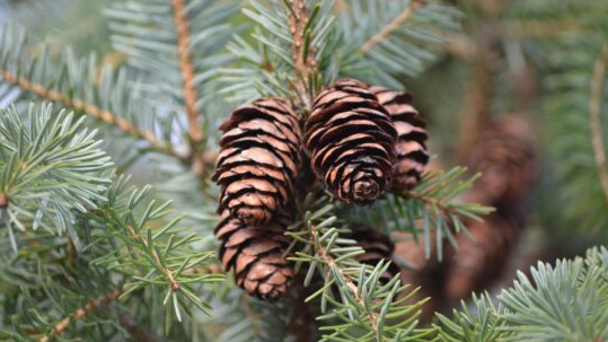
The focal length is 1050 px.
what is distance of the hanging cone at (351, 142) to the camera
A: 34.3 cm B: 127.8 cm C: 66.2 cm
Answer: A
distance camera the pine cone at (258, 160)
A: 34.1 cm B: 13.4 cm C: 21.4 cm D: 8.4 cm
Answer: A
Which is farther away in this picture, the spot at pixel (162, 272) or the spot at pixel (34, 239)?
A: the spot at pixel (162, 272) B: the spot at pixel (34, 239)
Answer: B
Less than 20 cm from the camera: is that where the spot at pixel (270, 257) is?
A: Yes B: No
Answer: B
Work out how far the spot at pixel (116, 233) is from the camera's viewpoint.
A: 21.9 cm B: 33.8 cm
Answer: B
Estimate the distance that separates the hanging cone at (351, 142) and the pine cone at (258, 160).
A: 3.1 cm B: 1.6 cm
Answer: A
